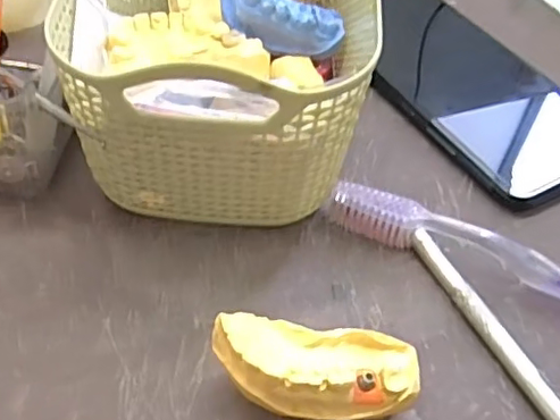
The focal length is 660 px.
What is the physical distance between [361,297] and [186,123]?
97 millimetres

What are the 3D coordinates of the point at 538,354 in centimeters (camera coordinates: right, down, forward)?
(9.2, 5.1, 24.9)

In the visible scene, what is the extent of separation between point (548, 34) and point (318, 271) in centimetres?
20.6

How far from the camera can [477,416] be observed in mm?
232

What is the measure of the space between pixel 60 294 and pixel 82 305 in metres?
0.010

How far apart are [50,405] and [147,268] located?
0.062 m

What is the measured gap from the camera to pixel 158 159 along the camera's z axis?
233 mm

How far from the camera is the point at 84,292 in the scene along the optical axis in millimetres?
251

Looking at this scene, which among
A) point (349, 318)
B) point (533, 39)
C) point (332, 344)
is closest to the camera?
point (332, 344)

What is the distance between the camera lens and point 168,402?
228mm

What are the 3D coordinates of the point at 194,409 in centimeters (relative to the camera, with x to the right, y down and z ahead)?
(-2.9, 6.7, 22.7)

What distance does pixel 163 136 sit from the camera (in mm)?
222

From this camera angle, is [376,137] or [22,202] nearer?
[22,202]

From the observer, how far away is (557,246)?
280 millimetres

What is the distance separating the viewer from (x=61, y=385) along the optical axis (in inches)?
8.94

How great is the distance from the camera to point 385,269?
267 mm

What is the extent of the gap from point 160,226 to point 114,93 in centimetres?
7.7

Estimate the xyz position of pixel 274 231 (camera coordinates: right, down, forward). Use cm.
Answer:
(-0.3, 0.8, 27.5)

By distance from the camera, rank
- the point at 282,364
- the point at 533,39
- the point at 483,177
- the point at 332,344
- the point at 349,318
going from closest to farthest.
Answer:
1. the point at 282,364
2. the point at 332,344
3. the point at 349,318
4. the point at 483,177
5. the point at 533,39

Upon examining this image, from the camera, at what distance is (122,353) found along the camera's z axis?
237mm

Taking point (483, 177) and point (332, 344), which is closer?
point (332, 344)

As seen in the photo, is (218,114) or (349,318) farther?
(349,318)
